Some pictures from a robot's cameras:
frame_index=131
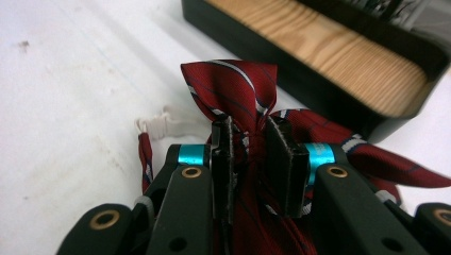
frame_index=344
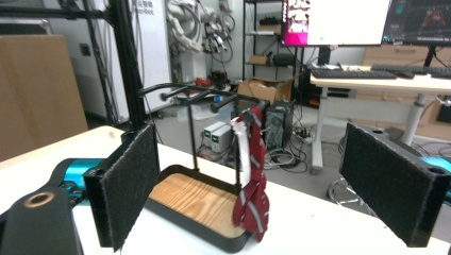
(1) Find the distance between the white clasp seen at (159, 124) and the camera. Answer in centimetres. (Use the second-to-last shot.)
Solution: Around 14.2 cm.
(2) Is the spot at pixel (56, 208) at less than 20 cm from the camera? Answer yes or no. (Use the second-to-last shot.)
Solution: Yes.
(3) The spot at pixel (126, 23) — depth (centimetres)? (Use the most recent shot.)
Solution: The spot at pixel (126, 23) sits about 125.2 cm away.
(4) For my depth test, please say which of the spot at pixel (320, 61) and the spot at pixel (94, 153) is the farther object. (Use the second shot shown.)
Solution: That's the spot at pixel (320, 61).
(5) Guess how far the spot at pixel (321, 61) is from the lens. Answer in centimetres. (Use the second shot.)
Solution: It's roughly 163.2 cm from the lens.
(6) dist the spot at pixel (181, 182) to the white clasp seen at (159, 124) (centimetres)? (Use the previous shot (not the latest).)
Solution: Around 8.5 cm, point to point.
